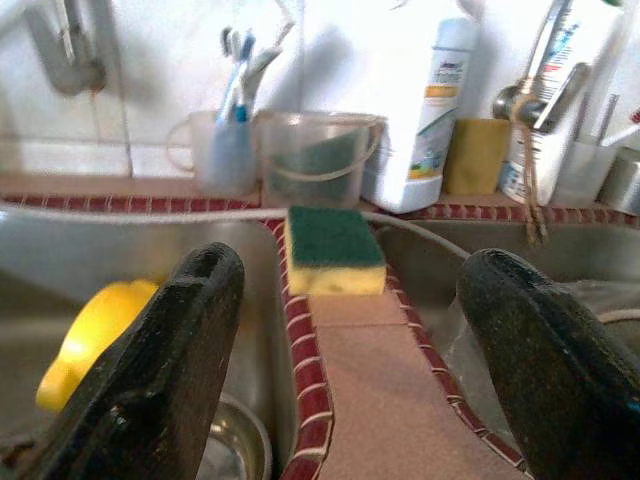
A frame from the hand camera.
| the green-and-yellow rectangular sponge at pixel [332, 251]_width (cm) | 6.9 |
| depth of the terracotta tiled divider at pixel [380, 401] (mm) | 202 |
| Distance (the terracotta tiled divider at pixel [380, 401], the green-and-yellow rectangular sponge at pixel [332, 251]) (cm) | 11.4 |
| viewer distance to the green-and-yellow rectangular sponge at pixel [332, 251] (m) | 0.287 |
